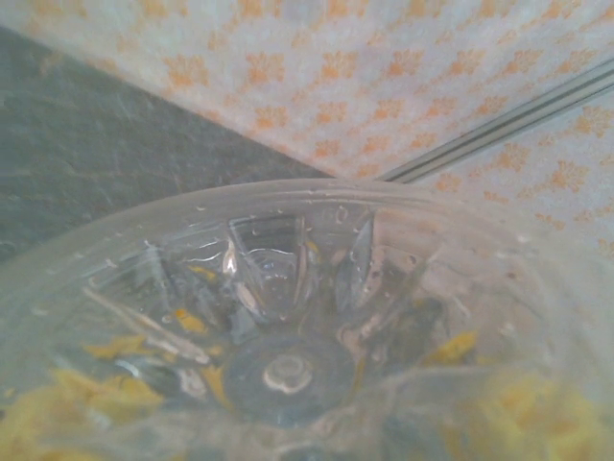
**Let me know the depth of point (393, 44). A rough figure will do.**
Estimated at 18 inches.

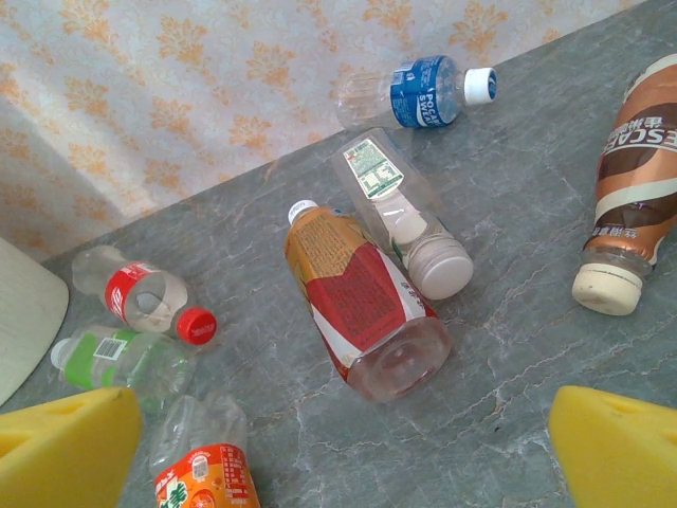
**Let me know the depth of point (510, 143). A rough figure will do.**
Estimated at 14 inches.

